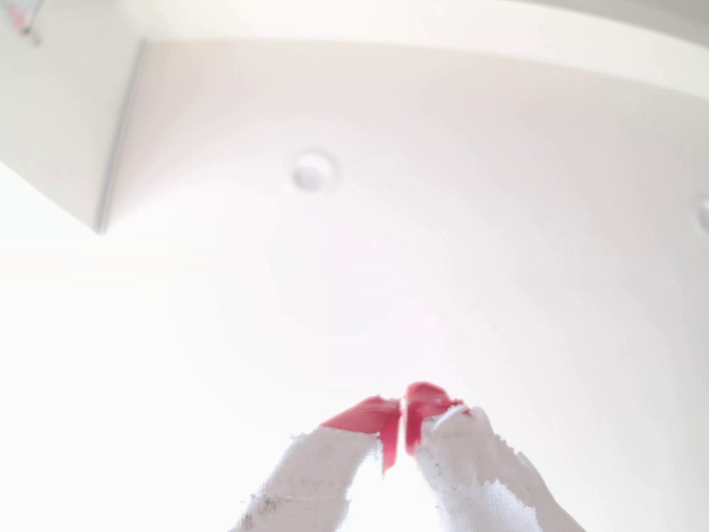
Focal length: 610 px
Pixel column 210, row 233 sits 549 millimeters from the camera.
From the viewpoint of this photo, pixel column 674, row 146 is 556 millimeters away.
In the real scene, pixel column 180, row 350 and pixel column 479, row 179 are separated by 317 millimeters, point to point.
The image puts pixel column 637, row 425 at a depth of 505 millimeters.
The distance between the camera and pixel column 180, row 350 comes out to 532 millimeters.
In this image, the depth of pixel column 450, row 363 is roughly 522 millimeters.
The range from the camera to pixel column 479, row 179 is 551 millimeters.
